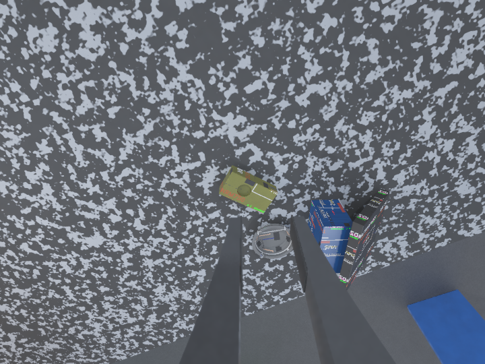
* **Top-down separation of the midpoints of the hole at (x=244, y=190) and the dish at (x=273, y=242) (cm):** 9.2
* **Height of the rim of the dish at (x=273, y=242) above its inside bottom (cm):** 1.1
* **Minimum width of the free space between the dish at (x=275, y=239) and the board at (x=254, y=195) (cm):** 2.3
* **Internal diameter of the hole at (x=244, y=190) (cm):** 1.7
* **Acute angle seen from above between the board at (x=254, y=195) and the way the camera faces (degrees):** 58
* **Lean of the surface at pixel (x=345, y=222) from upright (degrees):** 1
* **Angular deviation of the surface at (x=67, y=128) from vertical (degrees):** 90
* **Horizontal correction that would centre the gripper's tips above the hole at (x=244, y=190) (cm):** 7.4
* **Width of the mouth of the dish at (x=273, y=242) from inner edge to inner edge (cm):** 5.0
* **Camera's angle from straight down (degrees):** 29
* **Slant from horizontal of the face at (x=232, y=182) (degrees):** 0
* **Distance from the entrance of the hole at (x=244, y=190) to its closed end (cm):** 0.4
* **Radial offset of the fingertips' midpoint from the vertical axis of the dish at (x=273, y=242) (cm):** 16.0
